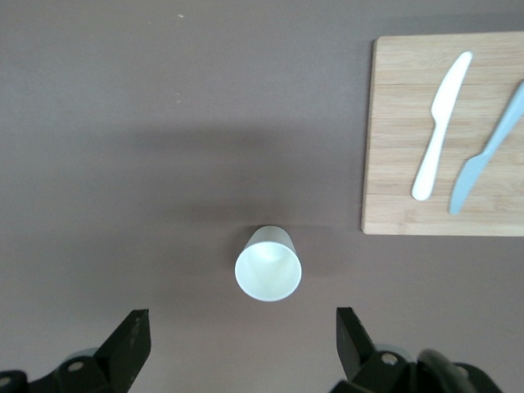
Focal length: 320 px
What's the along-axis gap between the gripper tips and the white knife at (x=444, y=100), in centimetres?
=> Approx. 21.8 centimetres.
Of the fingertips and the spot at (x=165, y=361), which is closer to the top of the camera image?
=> The fingertips.
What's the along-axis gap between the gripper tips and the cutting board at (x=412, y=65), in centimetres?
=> Approx. 21.8 centimetres.
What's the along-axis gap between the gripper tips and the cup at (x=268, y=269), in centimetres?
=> Approx. 26.1 centimetres.
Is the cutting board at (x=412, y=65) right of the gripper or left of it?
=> Right.
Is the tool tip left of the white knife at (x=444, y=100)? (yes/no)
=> Yes.
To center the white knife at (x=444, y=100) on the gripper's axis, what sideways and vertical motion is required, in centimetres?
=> 22.3 centimetres right and 14.9 centimetres up.
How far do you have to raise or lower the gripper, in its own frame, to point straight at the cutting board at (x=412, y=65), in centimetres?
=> 18.8 centimetres up.
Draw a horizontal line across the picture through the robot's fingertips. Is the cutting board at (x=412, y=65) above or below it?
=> Above.
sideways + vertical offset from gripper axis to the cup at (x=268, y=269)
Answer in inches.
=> 0.8 inches right and 2.7 inches down.
